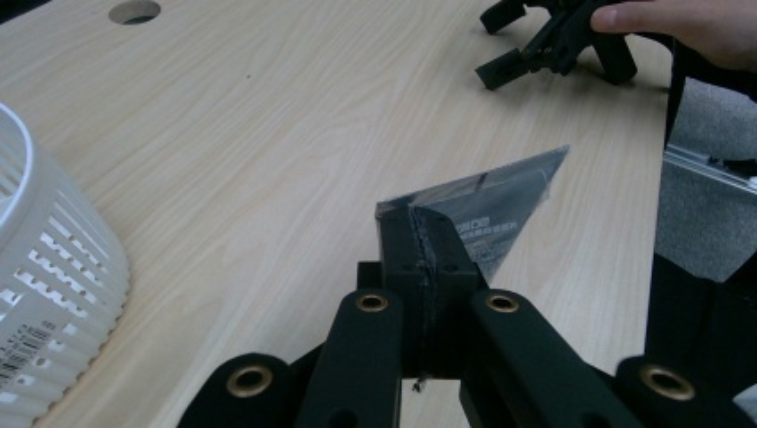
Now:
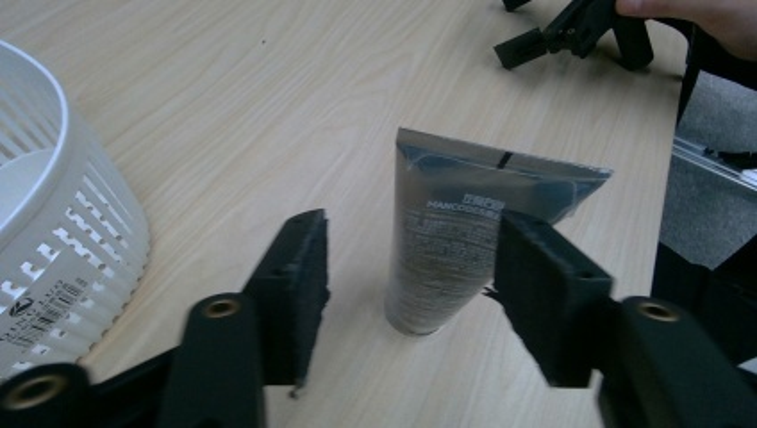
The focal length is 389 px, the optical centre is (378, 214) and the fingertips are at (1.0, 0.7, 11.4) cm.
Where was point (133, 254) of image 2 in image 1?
[109, 293]
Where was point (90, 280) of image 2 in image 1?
[60, 323]
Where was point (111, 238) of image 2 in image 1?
[84, 278]
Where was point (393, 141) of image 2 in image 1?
[376, 167]
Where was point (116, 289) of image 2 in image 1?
[91, 331]
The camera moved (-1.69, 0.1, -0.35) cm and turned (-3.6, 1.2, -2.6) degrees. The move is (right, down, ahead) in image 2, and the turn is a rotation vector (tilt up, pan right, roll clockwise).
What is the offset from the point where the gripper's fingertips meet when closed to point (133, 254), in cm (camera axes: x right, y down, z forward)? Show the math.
Match in image 1: (109, 293)
Lens distortion: small
Corrected for the turn = (109, 293) rotated by (3.6, -1.2, 2.6) degrees = (97, 256)
Parallax in x = 97 − 133 = -36 px
Pixels from centre = 97 − 378 = -281 px
Depth = (focal length × move right − pixels from centre × move ahead) / parallax = (389 × (-1.69) − (-281) × (-0.35)) / (-36) = (-657.41 − 98.35) / (-36) = -755.76 / (-36) = 21.0 cm
Right of the camera ≈ -13.4 cm
Down from the camera ≈ 2.2 cm
From the fingertips = (right, down, depth) − fingertips = (-13.4, 2.2, 21.0) − (1.0, 0.7, 11.4) = (-14.4, 1.5, 9.6) cm
Between the fingers? no
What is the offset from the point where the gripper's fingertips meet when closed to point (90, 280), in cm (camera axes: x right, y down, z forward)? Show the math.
Match in image 1: (60, 323)
Lens distortion: small
Corrected for the turn = (60, 323) rotated by (3.6, -1.2, 2.6) degrees = (47, 284)
Parallax in x = 47 − 90 = -43 px
Pixels from centre = 47 − 378 = -331 px
Depth = (focal length × move right − pixels from centre × move ahead) / parallax = (389 × (-1.69) − (-331) × (-0.35)) / (-43) = (-657.41 − 115.85) / (-43) = -773.26 / (-43) = 18.0 cm
Right of the camera ≈ -13.5 cm
Down from the camera ≈ 3.1 cm
From the fingertips = (right, down, depth) − fingertips = (-13.5, 3.1, 18.0) − (1.0, 0.7, 11.4) = (-14.5, 2.4, 6.6) cm
Between the fingers? no
